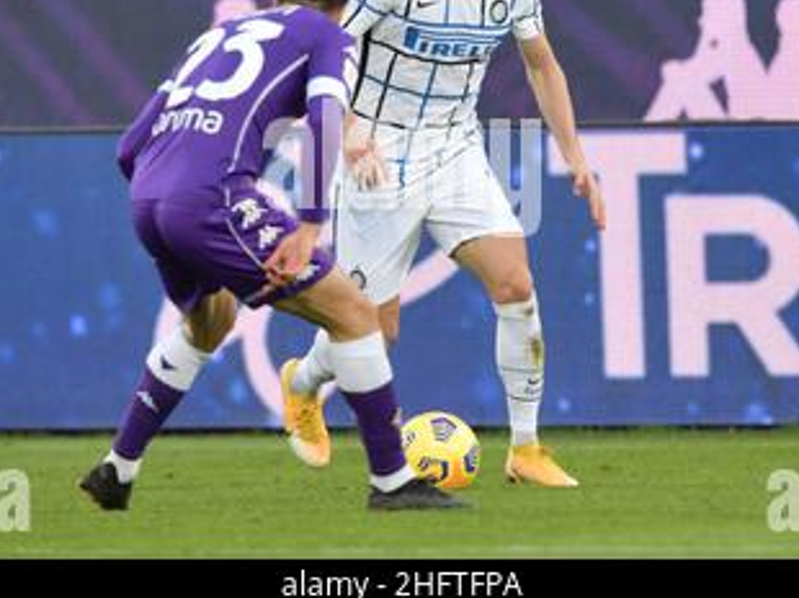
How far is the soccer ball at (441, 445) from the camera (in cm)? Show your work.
Endpoints: (442, 411), (442, 488)
Real size ≈ 26.9 cm
Apparent size = 488 − 411 = 77 px
Focal length ≈ 2970 px
Depth = focal length × real size / apparent size = 2970 × 26.9 / 77 = 1037.6 cm
